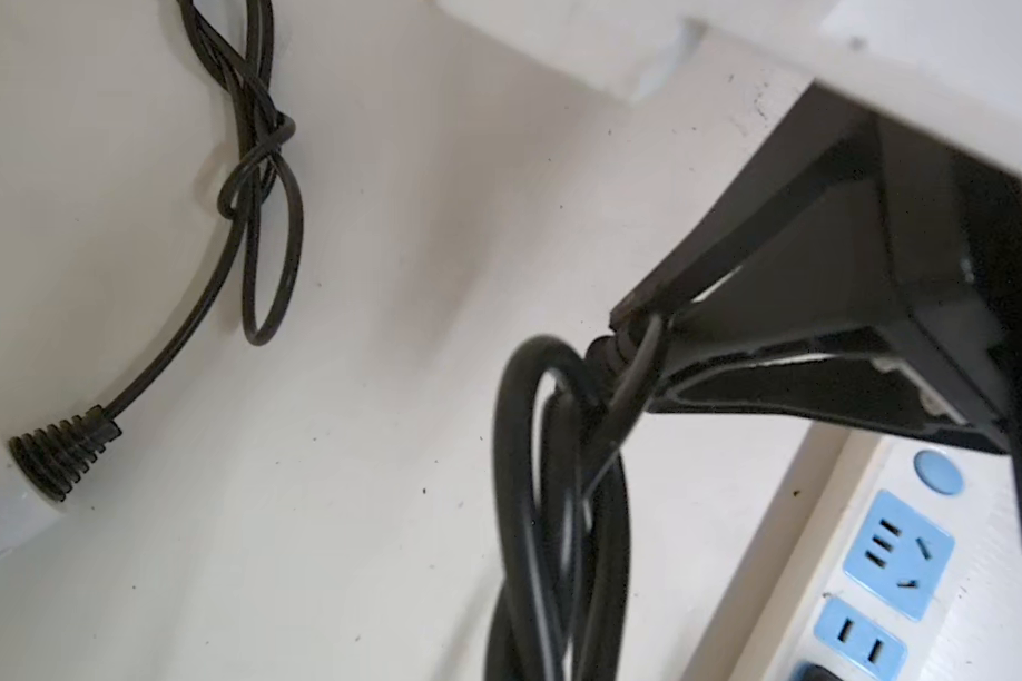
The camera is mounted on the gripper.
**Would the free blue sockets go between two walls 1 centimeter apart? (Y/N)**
N

